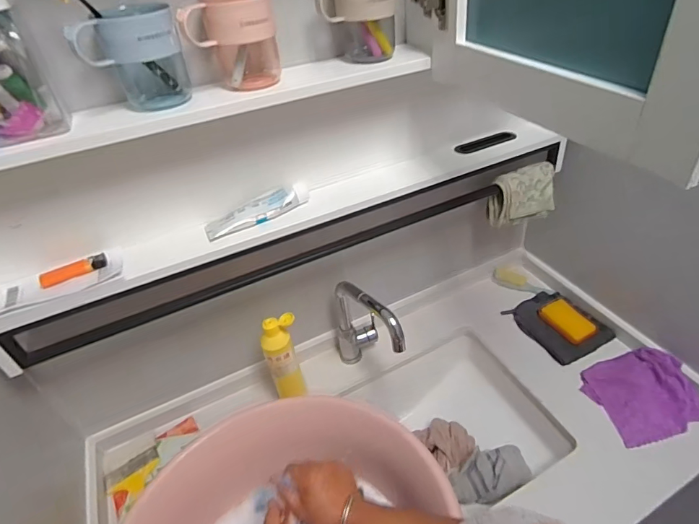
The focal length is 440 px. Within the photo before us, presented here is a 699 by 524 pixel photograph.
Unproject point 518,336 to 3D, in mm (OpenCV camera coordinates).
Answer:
(375, 165, 945)

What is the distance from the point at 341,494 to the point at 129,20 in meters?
0.592

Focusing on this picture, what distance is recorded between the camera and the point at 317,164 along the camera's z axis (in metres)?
0.840

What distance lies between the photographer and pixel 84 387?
0.885 meters

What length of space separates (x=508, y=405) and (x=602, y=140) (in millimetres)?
662

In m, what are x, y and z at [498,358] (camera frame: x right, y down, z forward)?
(0.320, 0.207, 0.918)

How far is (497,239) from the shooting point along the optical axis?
1.068 meters

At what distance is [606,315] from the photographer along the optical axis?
92.1cm

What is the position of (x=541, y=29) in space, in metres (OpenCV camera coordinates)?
(0.215, -0.259, 0.475)

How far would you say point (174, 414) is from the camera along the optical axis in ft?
2.956

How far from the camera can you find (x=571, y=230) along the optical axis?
0.955m

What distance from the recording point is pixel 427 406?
973 mm

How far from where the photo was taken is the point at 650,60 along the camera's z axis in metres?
0.349

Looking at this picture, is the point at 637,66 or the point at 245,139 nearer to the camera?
the point at 637,66

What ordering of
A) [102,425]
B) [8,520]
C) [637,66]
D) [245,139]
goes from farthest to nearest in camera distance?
[102,425] > [245,139] > [8,520] > [637,66]

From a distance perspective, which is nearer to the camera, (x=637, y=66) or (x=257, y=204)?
(x=637, y=66)

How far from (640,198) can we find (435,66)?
0.475m

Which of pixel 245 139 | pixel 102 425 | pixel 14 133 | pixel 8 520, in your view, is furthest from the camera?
pixel 102 425

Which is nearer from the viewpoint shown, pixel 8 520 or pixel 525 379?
pixel 8 520

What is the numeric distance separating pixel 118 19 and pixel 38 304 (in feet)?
1.207

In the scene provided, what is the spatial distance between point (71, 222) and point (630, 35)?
2.413 ft

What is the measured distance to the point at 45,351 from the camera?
0.680 meters

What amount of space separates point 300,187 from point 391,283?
358mm
